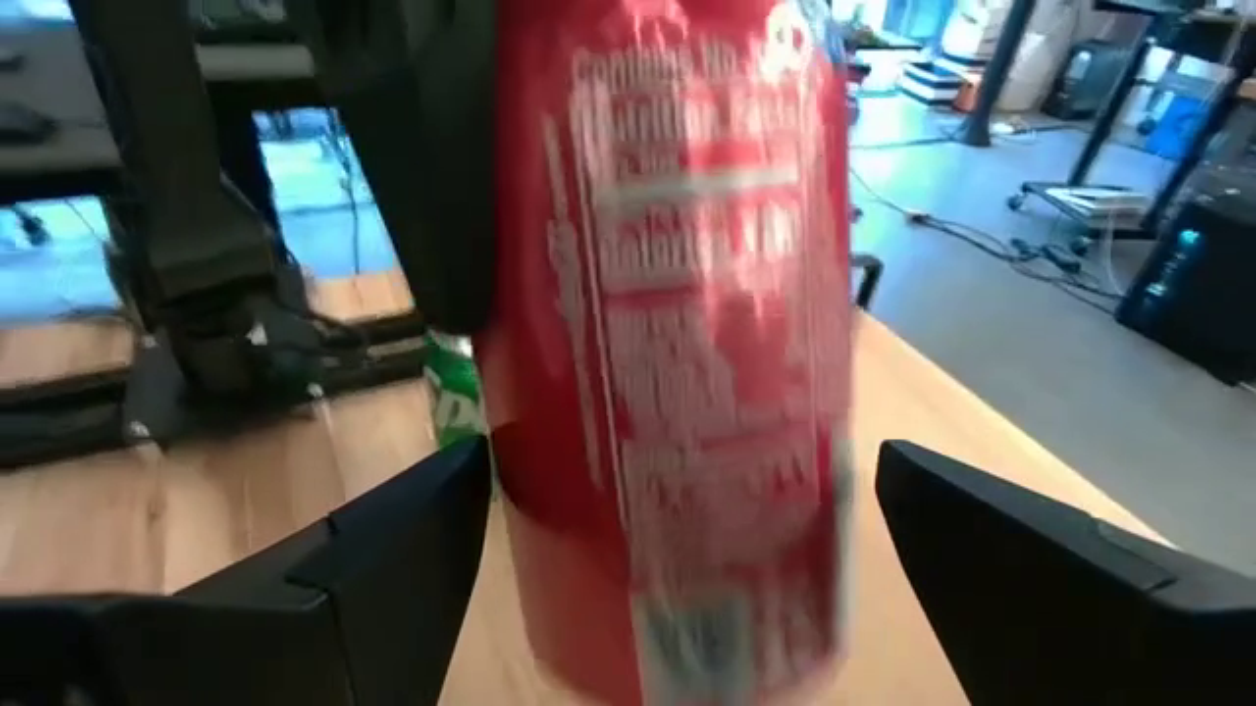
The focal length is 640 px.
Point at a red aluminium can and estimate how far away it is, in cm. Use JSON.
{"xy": [664, 342], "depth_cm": 8.2}
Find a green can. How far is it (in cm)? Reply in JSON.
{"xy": [452, 375], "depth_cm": 35.6}
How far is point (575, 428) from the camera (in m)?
0.09
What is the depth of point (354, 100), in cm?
8.2
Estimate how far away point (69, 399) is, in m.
0.44
